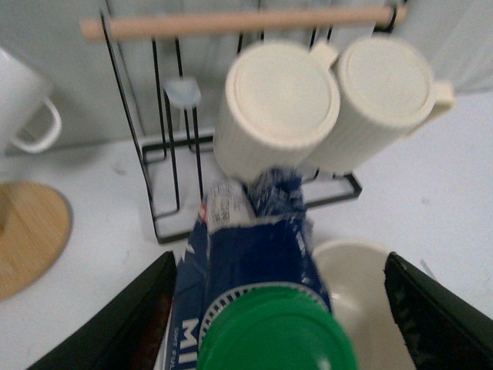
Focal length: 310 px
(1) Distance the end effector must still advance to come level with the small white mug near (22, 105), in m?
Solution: 0.131 m.
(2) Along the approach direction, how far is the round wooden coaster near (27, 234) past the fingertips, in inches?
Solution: 5.5 in.
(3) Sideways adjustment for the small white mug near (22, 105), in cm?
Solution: 16.1 cm left.
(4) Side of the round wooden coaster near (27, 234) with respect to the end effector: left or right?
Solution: Left.
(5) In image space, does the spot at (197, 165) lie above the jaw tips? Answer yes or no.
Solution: Yes.
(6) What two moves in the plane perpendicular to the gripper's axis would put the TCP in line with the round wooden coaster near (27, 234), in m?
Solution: 0.205 m left, 0.102 m down.
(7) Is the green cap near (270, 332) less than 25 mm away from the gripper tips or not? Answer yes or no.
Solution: No.
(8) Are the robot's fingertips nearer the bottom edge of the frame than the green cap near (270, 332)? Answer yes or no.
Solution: No.
